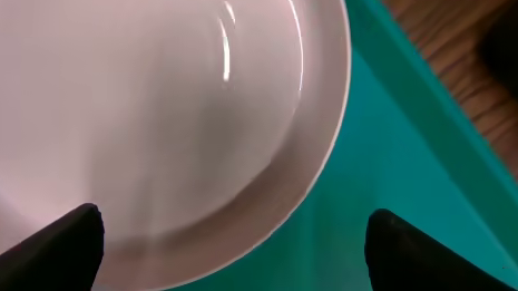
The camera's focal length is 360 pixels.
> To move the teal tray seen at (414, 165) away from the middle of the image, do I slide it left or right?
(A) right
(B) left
A
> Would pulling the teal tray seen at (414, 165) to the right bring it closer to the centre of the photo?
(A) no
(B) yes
A
